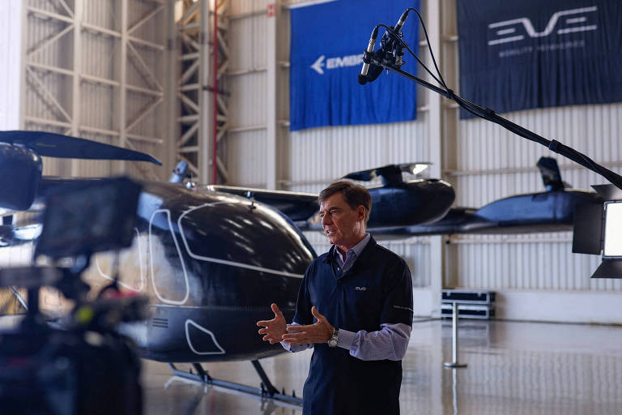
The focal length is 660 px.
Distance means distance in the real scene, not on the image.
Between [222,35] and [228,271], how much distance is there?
50.9ft

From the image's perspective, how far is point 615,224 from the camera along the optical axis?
3.34 meters

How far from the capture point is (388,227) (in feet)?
22.2

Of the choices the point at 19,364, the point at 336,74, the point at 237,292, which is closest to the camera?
the point at 19,364

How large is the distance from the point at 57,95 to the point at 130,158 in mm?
15706

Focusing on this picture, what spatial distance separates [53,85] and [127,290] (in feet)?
54.3

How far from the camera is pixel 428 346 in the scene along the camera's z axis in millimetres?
10461

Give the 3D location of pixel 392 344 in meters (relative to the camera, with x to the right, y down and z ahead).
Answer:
(0.26, 0.43, 2.08)

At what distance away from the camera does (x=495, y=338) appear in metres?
11.6

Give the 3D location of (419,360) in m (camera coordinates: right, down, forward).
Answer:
(1.47, 2.06, 8.94)

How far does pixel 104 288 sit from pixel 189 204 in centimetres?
433

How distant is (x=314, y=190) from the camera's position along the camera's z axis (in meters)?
17.6

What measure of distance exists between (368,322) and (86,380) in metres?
1.58

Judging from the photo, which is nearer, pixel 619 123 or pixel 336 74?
pixel 619 123

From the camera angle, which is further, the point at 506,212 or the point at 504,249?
the point at 504,249

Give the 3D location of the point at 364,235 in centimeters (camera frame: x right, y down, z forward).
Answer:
(19, 10, 232)

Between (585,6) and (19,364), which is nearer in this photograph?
(19,364)

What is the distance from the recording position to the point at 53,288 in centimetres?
67

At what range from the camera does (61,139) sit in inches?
76.4

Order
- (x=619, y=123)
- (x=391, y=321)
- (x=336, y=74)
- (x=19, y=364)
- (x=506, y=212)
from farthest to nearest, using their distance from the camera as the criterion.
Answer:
(x=336, y=74), (x=619, y=123), (x=506, y=212), (x=391, y=321), (x=19, y=364)

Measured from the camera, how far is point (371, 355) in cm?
207

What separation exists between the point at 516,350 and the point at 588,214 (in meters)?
6.90

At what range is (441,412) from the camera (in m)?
5.70
